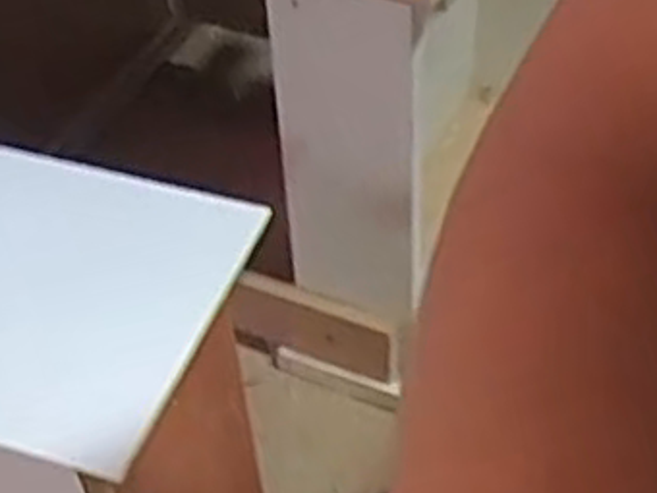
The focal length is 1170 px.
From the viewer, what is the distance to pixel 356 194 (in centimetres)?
101.0

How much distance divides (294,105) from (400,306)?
0.22 m

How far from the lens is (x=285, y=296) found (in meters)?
1.11

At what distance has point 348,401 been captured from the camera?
44.23 inches

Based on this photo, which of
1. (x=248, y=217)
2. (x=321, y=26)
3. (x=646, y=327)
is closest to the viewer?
(x=646, y=327)

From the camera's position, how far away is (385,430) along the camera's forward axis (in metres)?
1.10

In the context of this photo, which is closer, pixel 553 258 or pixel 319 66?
pixel 553 258

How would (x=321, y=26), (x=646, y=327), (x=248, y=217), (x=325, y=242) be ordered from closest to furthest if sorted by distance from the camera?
(x=646, y=327) < (x=248, y=217) < (x=321, y=26) < (x=325, y=242)

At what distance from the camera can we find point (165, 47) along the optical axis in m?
1.64

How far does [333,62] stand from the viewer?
3.055 feet

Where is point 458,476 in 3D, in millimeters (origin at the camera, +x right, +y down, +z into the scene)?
(25, 44, 222)

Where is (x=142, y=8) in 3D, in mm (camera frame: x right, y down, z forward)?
(-247, -312, 1571)

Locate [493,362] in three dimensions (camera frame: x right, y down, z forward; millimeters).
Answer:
(33, 23, 230)

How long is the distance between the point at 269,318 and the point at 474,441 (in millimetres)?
912

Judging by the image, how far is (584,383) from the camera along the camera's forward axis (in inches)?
8.66

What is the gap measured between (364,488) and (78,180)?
0.44 meters

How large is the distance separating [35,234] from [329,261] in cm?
34.7

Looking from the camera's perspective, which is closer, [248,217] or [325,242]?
[248,217]

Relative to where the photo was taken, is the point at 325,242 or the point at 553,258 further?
the point at 325,242

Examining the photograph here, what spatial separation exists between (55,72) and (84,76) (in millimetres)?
43

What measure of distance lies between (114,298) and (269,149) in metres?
1.11

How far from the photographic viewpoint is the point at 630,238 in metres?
0.23

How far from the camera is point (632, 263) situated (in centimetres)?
22.7
